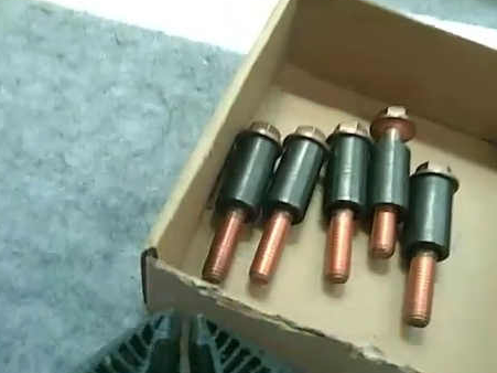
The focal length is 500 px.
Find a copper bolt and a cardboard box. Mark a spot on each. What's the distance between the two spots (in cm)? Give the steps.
Copper bolt: pixel (339, 236), depth ≈ 19.9 cm
Cardboard box: pixel (334, 59), depth ≈ 24.3 cm
Offset in the image plane ≈ 8.7 cm
Depth offset = 24.3 - 19.9 = 4.4 cm
Straight-line distance = √(offset in the image plane² + depth offset²) = √(8.7² + 4.4²) = 9.7 cm
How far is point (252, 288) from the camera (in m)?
0.19
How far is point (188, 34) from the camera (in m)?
0.26
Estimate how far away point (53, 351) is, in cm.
17.3
